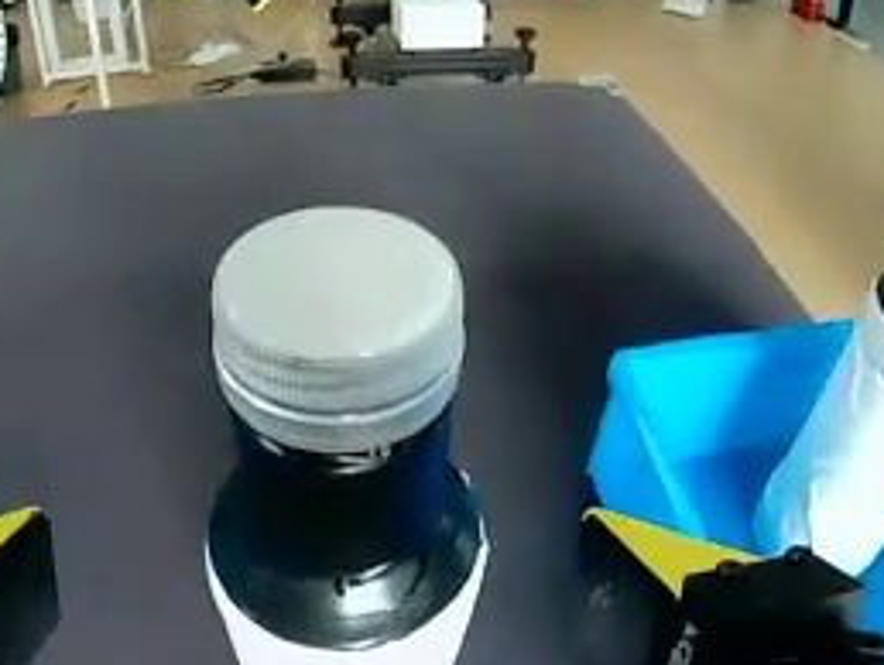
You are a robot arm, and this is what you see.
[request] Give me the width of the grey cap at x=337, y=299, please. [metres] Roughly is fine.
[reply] approx. 0.04 m
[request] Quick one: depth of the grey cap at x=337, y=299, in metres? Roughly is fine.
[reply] approx. 0.11 m
